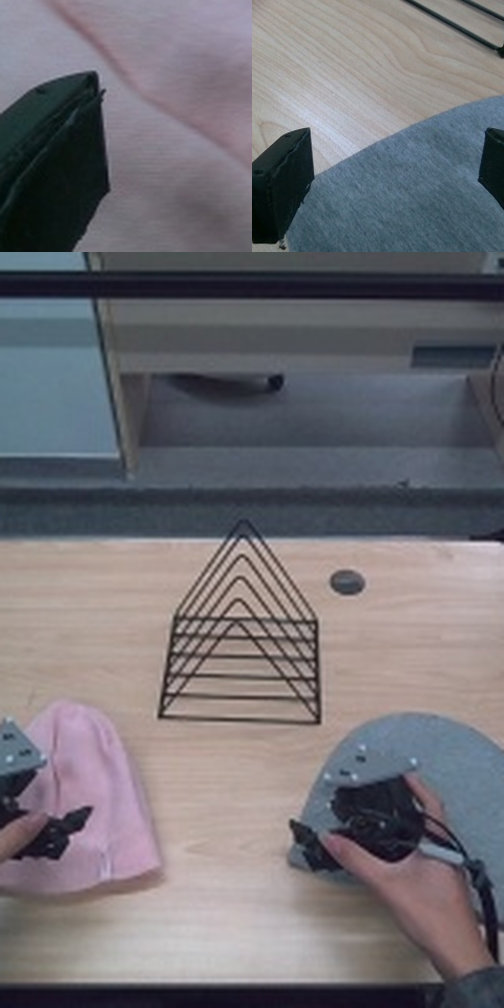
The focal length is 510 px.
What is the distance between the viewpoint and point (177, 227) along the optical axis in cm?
16.4

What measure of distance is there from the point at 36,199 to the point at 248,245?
9.3cm

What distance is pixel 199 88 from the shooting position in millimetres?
174

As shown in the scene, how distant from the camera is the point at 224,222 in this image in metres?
0.159

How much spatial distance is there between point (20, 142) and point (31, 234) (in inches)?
0.52

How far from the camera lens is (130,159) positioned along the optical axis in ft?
0.550

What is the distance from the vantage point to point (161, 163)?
165 mm

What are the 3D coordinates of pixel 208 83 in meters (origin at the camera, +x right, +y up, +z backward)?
(0.028, 0.014, -0.174)

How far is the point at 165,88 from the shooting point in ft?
0.578

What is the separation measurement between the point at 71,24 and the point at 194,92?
0.158 ft

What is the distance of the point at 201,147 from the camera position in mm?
163

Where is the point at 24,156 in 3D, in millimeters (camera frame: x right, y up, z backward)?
(-13, -4, -77)

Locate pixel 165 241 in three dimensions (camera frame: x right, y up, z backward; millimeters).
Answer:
(13, -35, -165)

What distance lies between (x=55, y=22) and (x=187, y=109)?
0.177 ft

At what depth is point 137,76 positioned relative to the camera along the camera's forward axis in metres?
0.178

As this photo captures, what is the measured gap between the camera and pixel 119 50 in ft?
0.587
